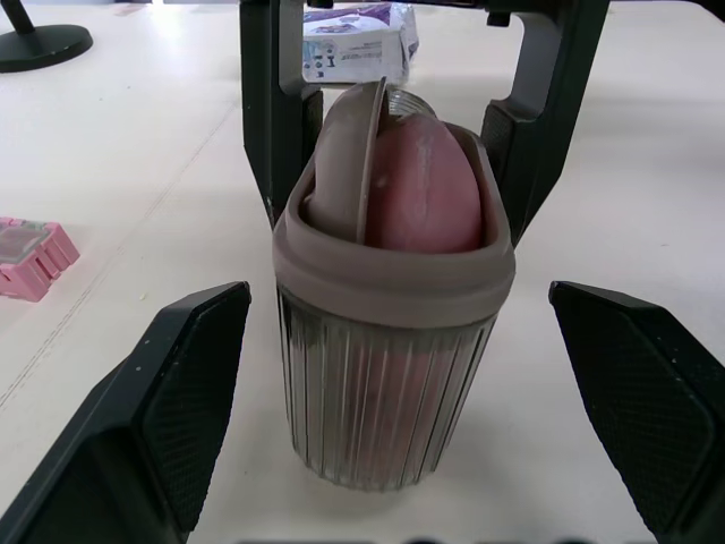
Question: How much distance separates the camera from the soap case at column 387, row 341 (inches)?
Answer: I'd estimate 3 in.

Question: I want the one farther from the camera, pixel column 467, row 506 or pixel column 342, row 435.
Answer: Pixel column 467, row 506 is further.

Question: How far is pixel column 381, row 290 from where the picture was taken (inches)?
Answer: I'd estimate 3 in.

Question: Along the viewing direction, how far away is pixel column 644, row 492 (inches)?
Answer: Around 3 in.

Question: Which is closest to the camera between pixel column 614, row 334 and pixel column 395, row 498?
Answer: Pixel column 614, row 334, I think.

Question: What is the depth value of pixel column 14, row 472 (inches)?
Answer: I'd estimate 5 in.

